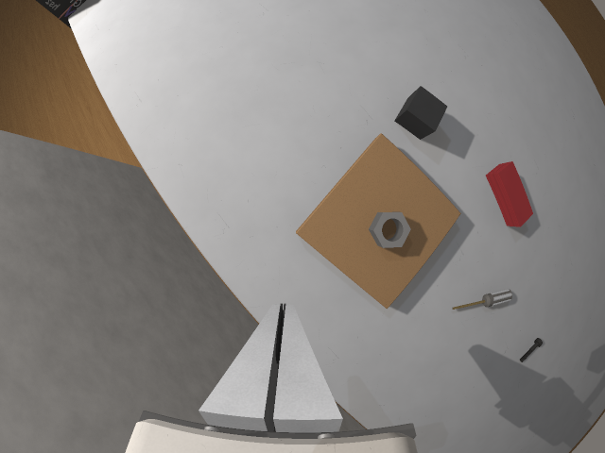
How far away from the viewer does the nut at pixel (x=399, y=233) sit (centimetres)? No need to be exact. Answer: The picture puts the nut at pixel (x=399, y=233) at a depth of 24 cm.
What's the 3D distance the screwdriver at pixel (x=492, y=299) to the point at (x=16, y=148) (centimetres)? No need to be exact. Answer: In the real scene, the screwdriver at pixel (x=492, y=299) and the point at (x=16, y=148) are separated by 90 cm, point to point.
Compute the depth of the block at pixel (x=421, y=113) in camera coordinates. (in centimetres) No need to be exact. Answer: In camera coordinates, the block at pixel (x=421, y=113) has a depth of 23 cm.
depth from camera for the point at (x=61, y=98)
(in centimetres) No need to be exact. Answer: Seen from the camera, the point at (x=61, y=98) lies at a depth of 93 cm.
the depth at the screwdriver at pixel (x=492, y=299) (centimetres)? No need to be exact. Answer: In this image, the depth of the screwdriver at pixel (x=492, y=299) is roughly 27 cm.
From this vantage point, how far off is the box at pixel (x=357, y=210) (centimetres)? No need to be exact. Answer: Along the camera's viewing axis, the box at pixel (x=357, y=210) is 25 cm out.
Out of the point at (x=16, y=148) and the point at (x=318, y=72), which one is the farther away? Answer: For the point at (x=16, y=148) versus the point at (x=318, y=72), the deeper object is the point at (x=16, y=148).
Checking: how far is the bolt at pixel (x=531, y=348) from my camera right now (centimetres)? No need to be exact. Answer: The estimated depth of the bolt at pixel (x=531, y=348) from the camera is 28 cm.
